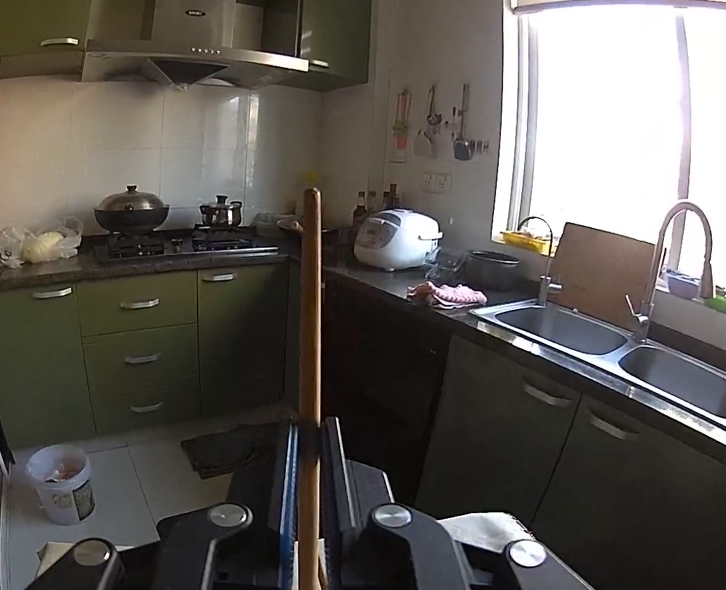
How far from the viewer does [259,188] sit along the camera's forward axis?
2190 mm

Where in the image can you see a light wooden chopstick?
(310, 372)

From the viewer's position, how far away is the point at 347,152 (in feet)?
7.186

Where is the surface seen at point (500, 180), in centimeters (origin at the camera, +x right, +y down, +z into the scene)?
(54.7, -45.1, 161.2)

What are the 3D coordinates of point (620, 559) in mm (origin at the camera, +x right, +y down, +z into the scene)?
(600, 561, 709)

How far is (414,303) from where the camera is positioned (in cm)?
121.5

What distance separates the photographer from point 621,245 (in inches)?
48.10

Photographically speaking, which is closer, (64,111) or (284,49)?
(64,111)

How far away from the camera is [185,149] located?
6.232 ft

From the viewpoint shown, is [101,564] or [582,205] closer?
[101,564]

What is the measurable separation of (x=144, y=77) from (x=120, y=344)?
1.240m

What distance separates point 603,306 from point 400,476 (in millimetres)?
852

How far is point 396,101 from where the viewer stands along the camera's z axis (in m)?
1.957

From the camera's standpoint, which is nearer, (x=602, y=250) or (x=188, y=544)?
(x=188, y=544)

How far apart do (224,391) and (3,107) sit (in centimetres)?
168.0

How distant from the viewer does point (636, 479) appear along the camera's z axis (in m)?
0.708

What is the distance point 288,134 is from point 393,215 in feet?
3.243

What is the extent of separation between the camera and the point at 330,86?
2.129 meters
